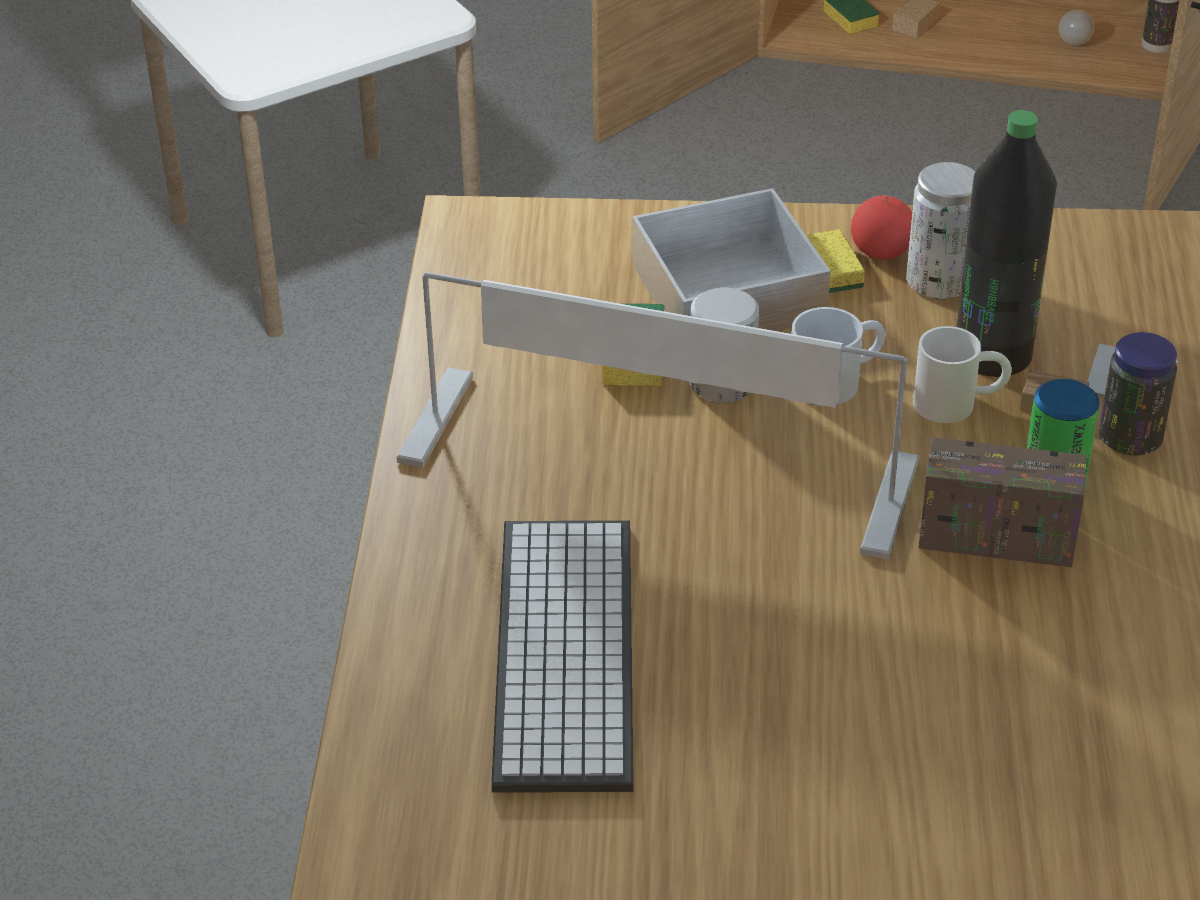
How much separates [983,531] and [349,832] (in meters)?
0.711

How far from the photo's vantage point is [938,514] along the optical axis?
2.307m

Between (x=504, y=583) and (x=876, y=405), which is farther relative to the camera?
(x=876, y=405)

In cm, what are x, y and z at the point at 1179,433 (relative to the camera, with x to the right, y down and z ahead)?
(62.7, -1.8, 247.6)

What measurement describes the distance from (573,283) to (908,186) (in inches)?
59.57

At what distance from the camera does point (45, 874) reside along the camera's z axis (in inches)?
114.60

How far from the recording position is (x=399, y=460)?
8.029 ft

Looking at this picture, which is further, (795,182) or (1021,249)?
(795,182)

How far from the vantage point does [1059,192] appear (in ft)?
13.276

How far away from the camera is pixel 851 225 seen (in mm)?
2710

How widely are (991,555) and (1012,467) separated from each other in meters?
0.100

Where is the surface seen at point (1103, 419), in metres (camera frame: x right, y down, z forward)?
(0.539, -0.033, 2.447)

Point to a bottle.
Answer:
[1008,246]

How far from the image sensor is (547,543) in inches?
91.89

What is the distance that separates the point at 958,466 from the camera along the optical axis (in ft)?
7.507

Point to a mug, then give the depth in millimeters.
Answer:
[952, 374], 2449 millimeters

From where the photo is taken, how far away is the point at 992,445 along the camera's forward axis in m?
2.312

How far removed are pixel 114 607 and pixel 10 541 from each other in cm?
22.6

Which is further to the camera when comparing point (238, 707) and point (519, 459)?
point (238, 707)
